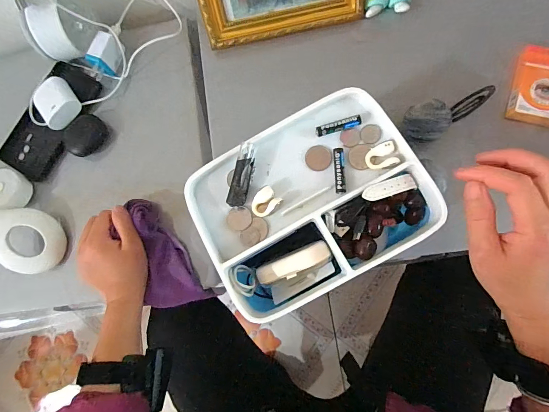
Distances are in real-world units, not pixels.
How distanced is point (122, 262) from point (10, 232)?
164mm

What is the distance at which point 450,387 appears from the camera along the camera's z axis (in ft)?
1.666

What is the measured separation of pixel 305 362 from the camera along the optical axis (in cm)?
79.4

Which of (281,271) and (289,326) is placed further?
(289,326)

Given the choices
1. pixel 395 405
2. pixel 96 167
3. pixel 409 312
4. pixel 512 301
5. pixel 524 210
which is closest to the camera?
pixel 524 210

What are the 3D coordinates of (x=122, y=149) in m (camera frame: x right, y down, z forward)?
(-0.212, -0.079, 0.443)

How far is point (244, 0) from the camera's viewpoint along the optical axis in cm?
40.7

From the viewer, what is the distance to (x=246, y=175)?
30.2 cm

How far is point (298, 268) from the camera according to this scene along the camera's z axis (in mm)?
300

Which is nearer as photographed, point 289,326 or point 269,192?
point 269,192

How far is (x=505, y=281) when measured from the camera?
26.9cm

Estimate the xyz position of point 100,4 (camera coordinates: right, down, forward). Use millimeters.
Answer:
(-232, -269, 423)

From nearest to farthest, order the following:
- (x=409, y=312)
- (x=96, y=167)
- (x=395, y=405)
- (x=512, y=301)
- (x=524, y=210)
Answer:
1. (x=524, y=210)
2. (x=512, y=301)
3. (x=395, y=405)
4. (x=96, y=167)
5. (x=409, y=312)

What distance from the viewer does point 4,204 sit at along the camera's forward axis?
41.5 cm

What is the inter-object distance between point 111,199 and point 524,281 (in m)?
0.457

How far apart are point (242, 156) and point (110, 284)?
0.722 feet

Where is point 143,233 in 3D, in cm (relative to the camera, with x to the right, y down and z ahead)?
(-16.1, 3.4, 39.0)

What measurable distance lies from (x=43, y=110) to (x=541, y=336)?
602 millimetres

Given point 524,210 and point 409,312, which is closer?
point 524,210

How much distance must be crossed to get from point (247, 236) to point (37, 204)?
1.099ft

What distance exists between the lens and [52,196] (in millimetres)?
444

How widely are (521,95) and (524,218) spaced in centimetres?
22.2

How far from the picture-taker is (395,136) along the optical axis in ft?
0.977
